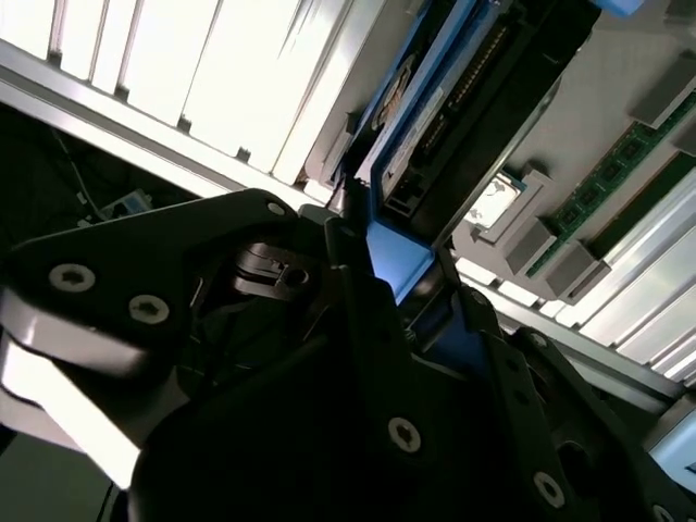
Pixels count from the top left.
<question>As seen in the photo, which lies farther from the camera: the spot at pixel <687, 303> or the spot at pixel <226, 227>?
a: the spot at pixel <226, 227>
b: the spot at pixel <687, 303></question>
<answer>b</answer>
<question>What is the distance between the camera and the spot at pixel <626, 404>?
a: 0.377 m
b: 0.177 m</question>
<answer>a</answer>
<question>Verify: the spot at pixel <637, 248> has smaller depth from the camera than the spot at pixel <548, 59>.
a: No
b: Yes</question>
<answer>a</answer>
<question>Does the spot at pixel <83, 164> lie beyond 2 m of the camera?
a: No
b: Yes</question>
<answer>a</answer>
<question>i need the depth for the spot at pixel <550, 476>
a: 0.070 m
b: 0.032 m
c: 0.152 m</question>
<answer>a</answer>
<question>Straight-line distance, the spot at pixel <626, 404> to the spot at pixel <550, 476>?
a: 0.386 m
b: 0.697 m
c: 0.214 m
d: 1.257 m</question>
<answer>a</answer>
